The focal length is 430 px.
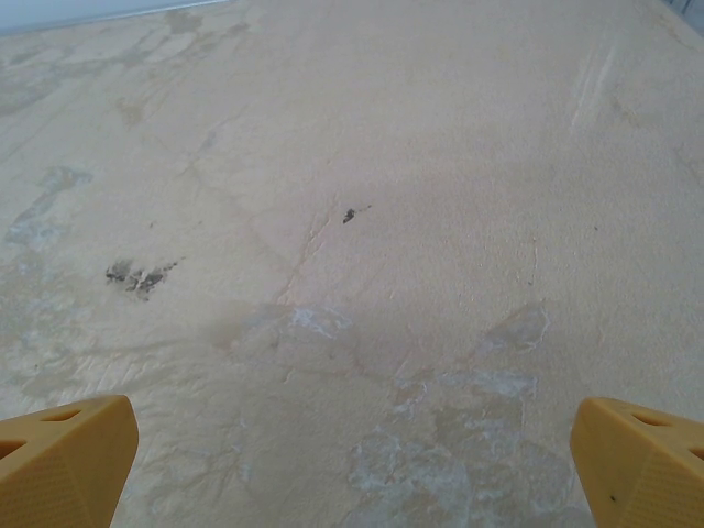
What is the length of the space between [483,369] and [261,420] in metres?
0.079

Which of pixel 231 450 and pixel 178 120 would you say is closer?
pixel 231 450

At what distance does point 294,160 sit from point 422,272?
0.096m

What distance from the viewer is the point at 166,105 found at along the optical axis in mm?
270

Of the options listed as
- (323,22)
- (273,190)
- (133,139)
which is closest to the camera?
(273,190)

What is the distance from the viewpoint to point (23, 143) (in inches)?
10.32

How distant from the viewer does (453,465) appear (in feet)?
0.443

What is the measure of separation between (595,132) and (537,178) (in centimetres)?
4.4

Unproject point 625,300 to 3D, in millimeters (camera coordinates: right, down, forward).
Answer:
(100, 14, 155)

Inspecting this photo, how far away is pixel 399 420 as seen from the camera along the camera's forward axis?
145mm

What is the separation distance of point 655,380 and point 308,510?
119 mm

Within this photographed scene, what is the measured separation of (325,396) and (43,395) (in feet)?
0.356

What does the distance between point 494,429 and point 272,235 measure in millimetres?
120

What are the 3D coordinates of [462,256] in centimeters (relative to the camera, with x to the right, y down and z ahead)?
(4.7, -0.2, 17.9)

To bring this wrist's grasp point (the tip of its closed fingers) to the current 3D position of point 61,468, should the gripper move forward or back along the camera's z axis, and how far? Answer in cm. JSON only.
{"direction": "back", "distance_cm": 2.1}

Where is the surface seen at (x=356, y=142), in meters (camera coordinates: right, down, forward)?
(0.004, -0.063, 0.229)

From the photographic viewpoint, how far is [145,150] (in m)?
0.245

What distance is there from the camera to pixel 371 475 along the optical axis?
0.446 feet

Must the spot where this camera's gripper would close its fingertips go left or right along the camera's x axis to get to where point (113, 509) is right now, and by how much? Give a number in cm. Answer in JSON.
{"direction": "left", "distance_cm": 4.9}

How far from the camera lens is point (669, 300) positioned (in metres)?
0.153

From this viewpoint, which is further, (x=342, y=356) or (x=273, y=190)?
(x=273, y=190)

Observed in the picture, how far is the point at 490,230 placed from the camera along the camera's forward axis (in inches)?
7.21

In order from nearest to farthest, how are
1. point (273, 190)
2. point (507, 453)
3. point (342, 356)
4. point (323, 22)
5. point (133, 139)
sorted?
1. point (507, 453)
2. point (342, 356)
3. point (273, 190)
4. point (133, 139)
5. point (323, 22)

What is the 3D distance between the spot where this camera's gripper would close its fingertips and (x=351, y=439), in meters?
0.055

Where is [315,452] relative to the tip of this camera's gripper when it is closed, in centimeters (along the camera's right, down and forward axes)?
(-1.2, 2.9, 4.8)

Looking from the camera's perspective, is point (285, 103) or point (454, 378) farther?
point (285, 103)

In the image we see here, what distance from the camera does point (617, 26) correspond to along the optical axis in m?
0.257
